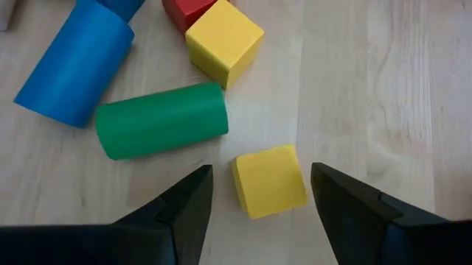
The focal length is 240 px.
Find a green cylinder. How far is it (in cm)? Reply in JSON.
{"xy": [162, 120], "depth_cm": 11.3}
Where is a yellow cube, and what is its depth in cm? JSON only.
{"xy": [269, 180], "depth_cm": 11.2}
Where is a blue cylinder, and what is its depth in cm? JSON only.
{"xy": [74, 62], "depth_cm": 11.4}
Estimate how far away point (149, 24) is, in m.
0.149
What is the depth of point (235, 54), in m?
0.121
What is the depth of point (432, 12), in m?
0.178
